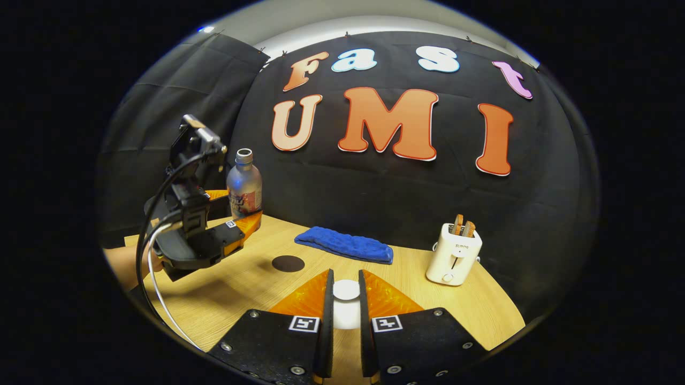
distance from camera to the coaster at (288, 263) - 0.43 m
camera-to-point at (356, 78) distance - 0.55 m
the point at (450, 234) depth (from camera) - 0.37 m
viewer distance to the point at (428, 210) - 0.54 m
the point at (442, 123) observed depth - 0.45 m
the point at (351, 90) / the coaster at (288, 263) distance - 0.74 m
